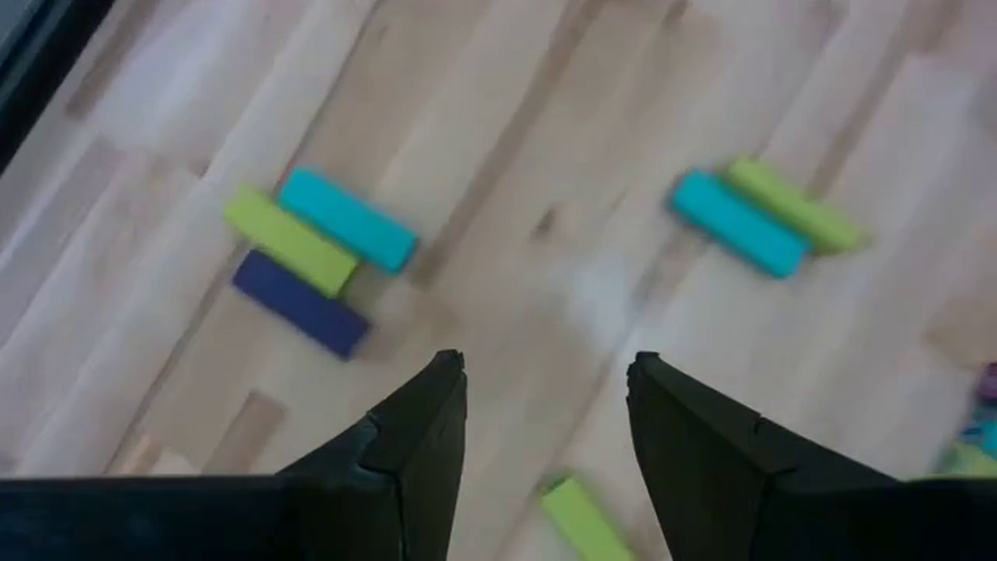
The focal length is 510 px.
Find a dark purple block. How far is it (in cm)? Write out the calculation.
Pixel: (320, 314)
Edge pixels: (243, 264), (358, 341)
Apparent span = √((358 − 243)² + (341 − 264)²) = 138 px
Physical span ≈ 7.5 cm
Distance = focal length × physical span / apparent span = 510 × 7.5 / 138 = 27.7 cm
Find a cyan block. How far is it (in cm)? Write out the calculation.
Pixel: (313, 197)
Edge pixels: (287, 182), (409, 258)
Apparent span = √((409 − 287)² + (258 − 182)²) = 144 px
Physical span ≈ 7.7 cm
Distance = focal length × physical span / apparent span = 510 × 7.7 / 144 = 27.3 cm
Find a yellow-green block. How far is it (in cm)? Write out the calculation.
Pixel: (317, 259)
Edge pixels: (232, 201), (345, 279)
Apparent span = √((345 − 232)² + (279 − 201)²) = 137 px
Physical span ≈ 7.4 cm
Distance = focal length × physical span / apparent span = 510 × 7.4 / 137 = 27.5 cm
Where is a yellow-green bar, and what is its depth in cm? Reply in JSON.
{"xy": [589, 532], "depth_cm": 26.8}
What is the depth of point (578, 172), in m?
0.286
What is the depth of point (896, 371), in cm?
28.3
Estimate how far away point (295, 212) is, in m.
0.271
